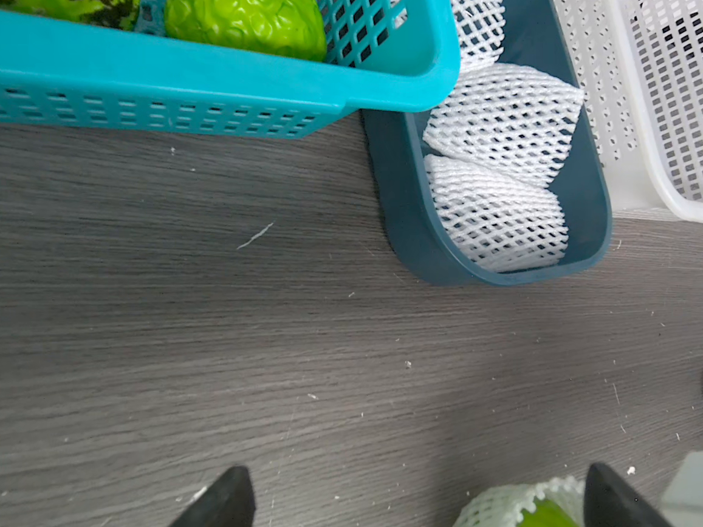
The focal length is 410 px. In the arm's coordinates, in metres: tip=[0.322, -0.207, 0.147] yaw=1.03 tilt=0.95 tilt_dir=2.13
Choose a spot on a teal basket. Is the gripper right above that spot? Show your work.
Teal basket: pixel (132, 65)
Where the gripper would land: (269, 451)
Gap right in the image ≈ -0.073 m
Gap up in the image ≈ 0.098 m
Image right, in the arm's axes = (cos(yaw), sin(yaw)) = (cos(1.03), sin(1.03)) = (0.515, 0.857)
Image up, in the arm's axes = (-sin(yaw), cos(yaw)) = (-0.857, 0.515)
Move = gap right · image right + gap up · image up = -0.073 · (0.515, 0.857) + 0.098 · (-0.857, 0.515) = (-0.122, -0.012) m
Target = tip + move = (0.322, -0.207) + (-0.122, -0.012) = (0.200, -0.219) m
Length of the move = √((-0.122)² + (-0.012)²) = 0.123 m
Lined up (within 0.02 m)? 0.123 ≥ 0.02, so no
